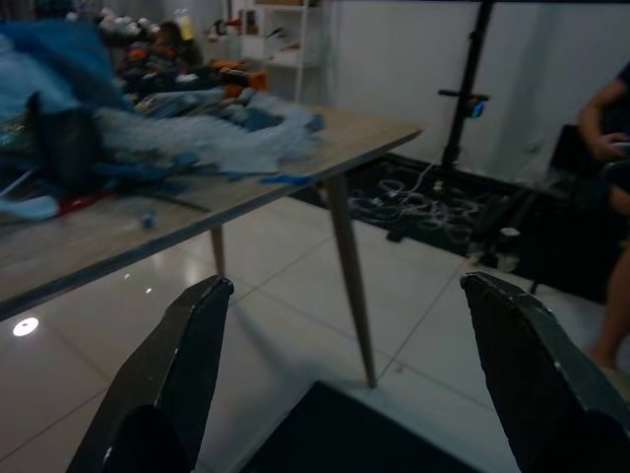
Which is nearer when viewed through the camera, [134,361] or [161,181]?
[134,361]

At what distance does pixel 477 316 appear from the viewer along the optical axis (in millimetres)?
103

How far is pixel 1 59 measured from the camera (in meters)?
0.411

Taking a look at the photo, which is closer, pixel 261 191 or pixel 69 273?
pixel 69 273

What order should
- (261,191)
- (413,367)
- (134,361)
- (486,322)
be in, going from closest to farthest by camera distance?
(134,361)
(486,322)
(261,191)
(413,367)

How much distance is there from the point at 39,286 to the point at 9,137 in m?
0.210

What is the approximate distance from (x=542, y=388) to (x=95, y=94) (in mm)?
582

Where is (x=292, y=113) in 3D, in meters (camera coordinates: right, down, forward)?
(-0.038, -0.181, 0.599)

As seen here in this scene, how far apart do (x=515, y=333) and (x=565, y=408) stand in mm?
18

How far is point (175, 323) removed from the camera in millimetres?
81

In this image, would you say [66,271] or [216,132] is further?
[216,132]

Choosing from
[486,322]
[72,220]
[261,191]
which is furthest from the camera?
[261,191]

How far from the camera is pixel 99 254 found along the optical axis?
336mm

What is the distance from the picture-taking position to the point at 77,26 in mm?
450

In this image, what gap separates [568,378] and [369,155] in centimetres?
59.1

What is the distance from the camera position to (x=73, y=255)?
332 millimetres

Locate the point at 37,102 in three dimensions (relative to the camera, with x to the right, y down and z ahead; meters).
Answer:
(-0.298, -0.140, 0.422)

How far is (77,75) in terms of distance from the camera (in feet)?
1.581

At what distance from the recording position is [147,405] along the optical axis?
65 mm

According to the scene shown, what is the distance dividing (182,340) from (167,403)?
13 mm

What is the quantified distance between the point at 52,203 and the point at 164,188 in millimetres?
112

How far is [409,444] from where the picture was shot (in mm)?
940

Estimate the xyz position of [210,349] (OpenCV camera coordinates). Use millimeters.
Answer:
(-24, 25, 88)
